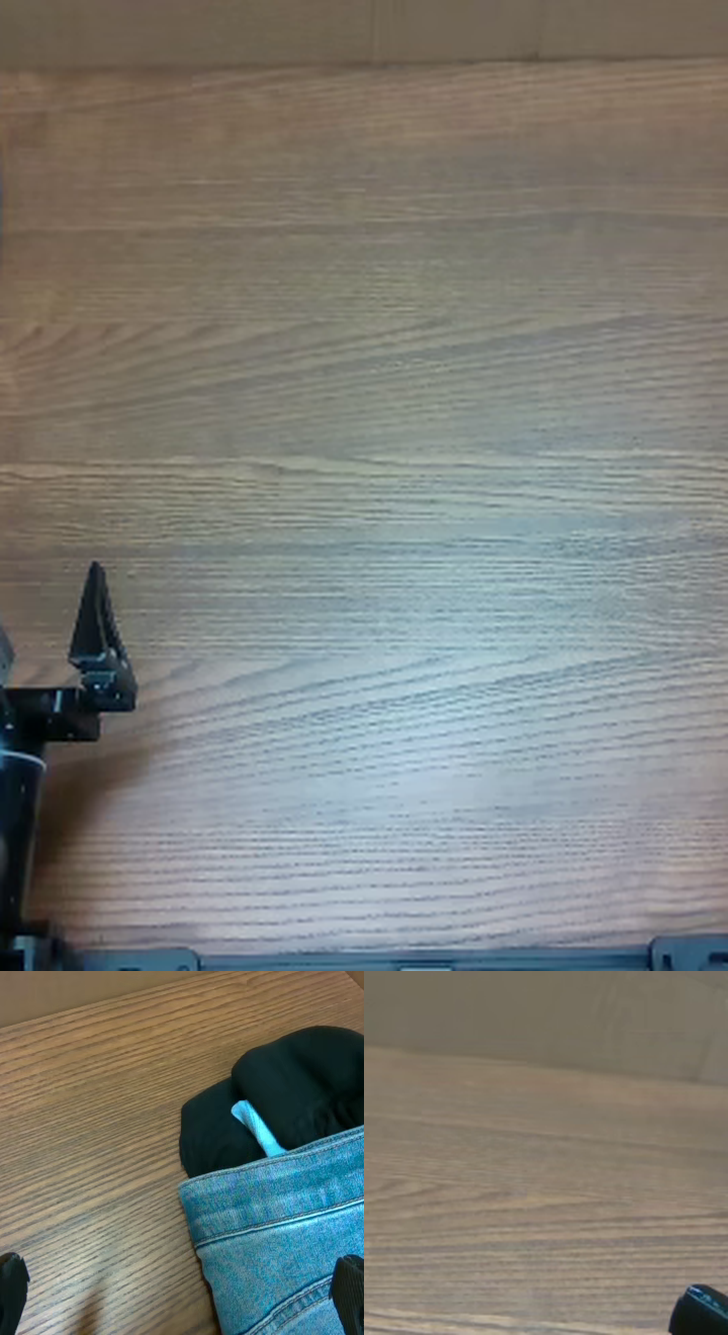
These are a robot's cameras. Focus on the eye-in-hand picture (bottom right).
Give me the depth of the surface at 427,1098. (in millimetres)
~504mm

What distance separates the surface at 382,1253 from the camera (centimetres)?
~32.5cm

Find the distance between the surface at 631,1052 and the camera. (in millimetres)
~655mm

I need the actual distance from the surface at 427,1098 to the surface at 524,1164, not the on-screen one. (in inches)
~4.9in

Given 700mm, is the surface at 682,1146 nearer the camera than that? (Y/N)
Y

